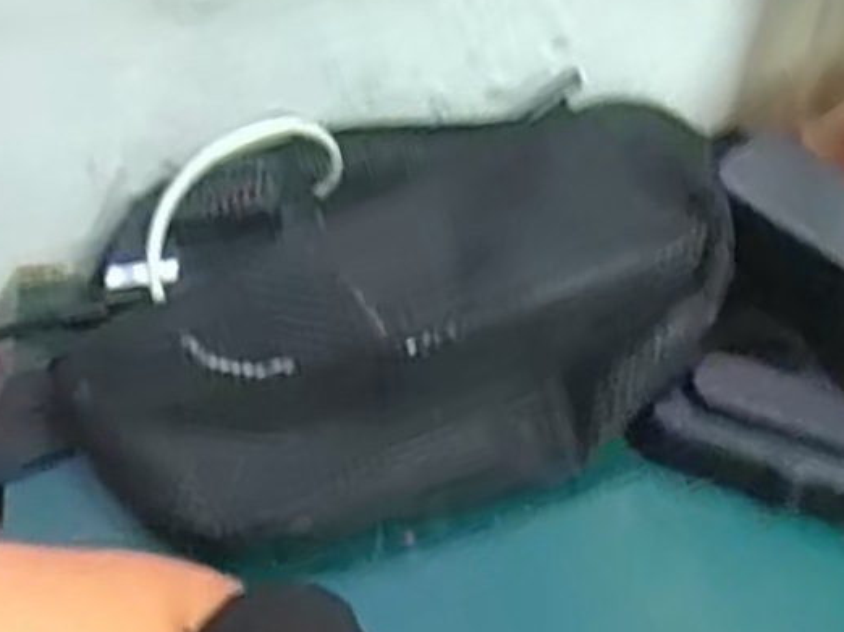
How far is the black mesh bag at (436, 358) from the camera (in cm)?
45.9
